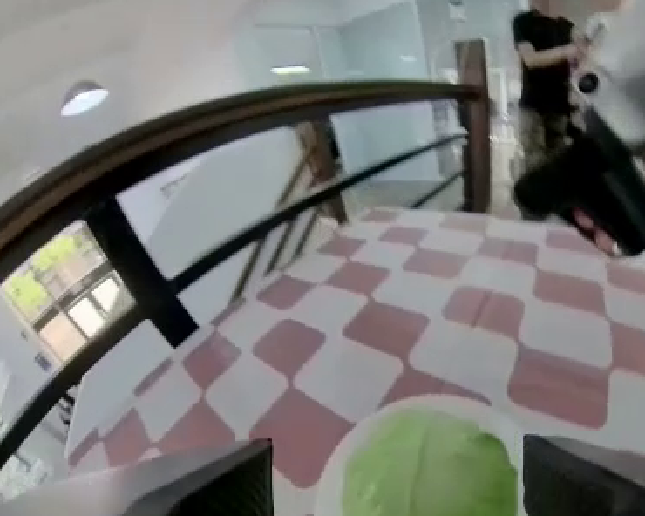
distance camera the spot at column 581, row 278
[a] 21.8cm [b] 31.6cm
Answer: a
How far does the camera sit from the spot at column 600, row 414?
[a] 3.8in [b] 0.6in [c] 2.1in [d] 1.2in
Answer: a
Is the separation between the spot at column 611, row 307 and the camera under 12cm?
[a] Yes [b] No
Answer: b
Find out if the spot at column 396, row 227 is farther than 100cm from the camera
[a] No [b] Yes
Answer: a
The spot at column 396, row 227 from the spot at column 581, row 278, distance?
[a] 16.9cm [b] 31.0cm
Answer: b
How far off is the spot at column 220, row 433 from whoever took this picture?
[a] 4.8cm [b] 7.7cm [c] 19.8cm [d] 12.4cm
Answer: c
